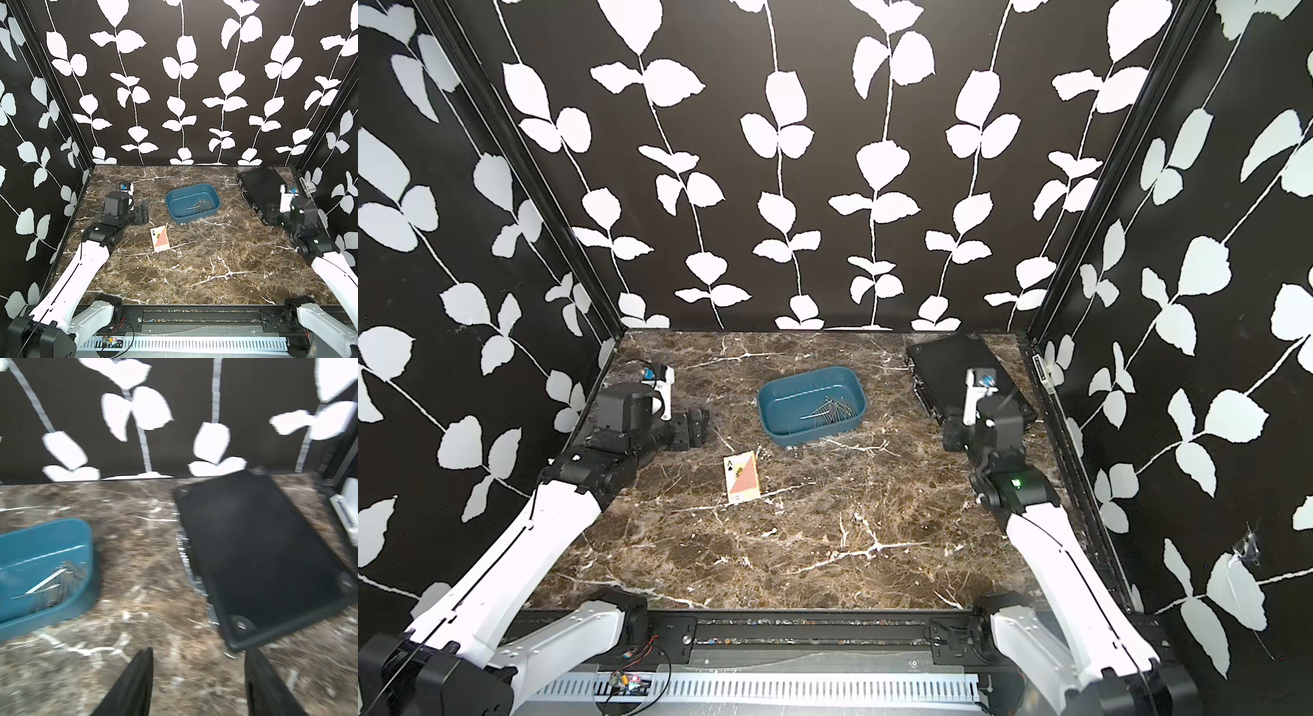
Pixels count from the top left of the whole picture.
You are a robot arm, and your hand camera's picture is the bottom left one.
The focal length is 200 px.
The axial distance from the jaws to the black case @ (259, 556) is 8.0 inches.
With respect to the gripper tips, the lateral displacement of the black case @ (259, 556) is 3.7 inches right.
